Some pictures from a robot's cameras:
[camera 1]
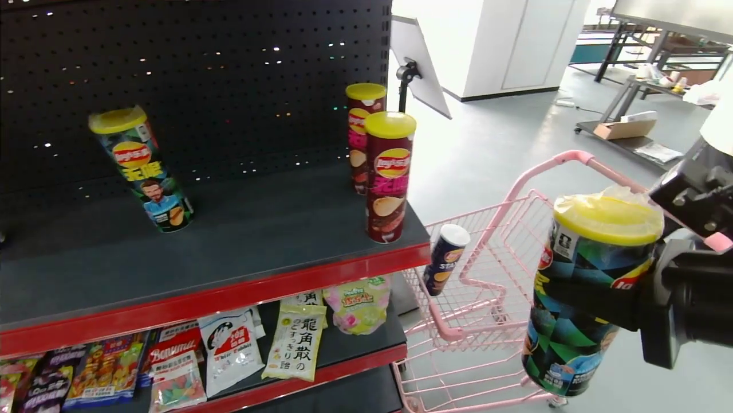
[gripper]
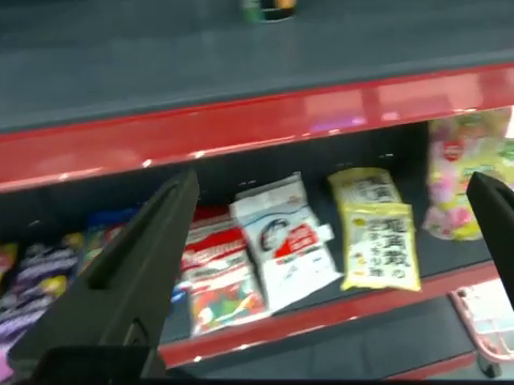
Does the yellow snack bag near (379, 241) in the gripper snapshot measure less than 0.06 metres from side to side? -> no
